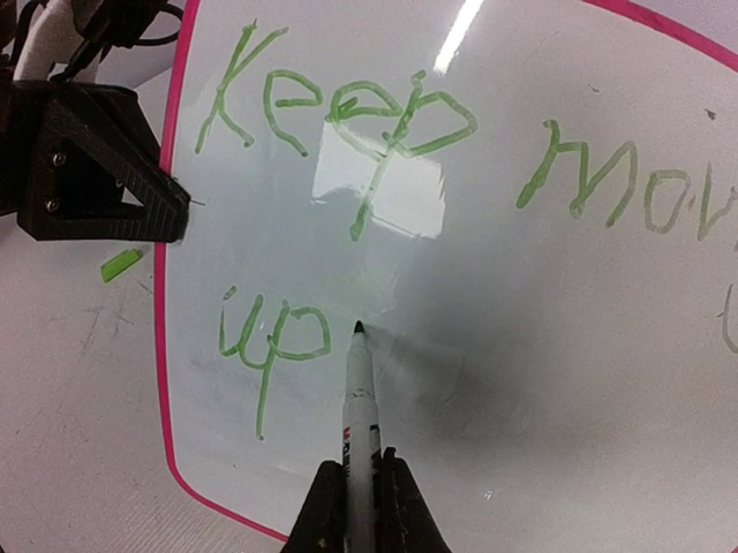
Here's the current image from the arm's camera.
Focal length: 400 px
Farther one, the point at (137, 221) or the point at (457, 89)?
The point at (137, 221)
What is the Euclidean distance between the point at (140, 354) and the point at (195, 280)? Roughly is fine. Spell it out.
One hundred eighty-one millimetres
What's the 3D distance the point at (608, 362) to the point at (140, 81)? Roughly is fine. Spell it out.
Seven hundred thirty millimetres
Is the distance from the camera to the point at (195, 280) smaller than the distance from the camera to the point at (608, 362)? Reply YES or NO.
NO
The point at (140, 81) and the point at (589, 189): which of them is farther from the lens?
The point at (140, 81)
How far away does the point at (140, 354) sit from the point where this was shot? Roughly is fine. Spell it out.
Two hundred eighty-two millimetres
